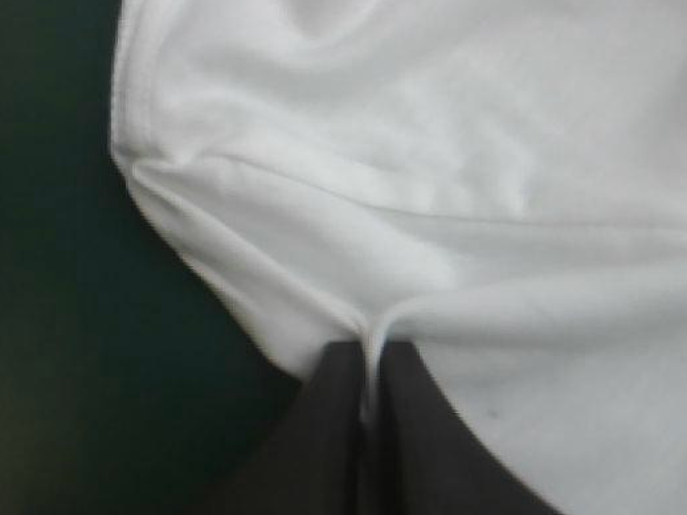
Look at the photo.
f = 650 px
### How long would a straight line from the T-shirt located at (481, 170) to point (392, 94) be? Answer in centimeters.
2 centimeters

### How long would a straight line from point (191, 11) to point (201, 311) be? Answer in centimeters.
6 centimeters

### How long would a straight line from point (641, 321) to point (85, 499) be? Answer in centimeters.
10 centimeters

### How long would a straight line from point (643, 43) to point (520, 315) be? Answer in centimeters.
7 centimeters

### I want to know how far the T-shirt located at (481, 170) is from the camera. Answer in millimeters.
126 millimeters

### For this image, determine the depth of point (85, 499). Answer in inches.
4 inches

